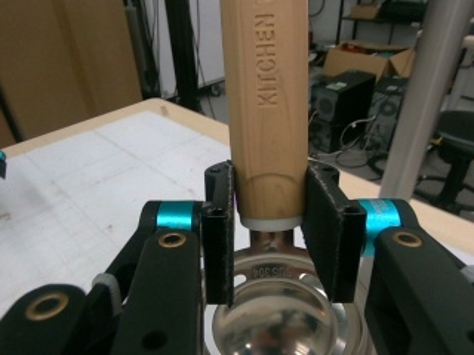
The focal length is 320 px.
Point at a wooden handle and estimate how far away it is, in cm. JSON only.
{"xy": [264, 24], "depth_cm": 9.1}
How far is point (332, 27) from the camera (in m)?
3.011
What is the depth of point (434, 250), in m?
0.064
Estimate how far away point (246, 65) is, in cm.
9.4
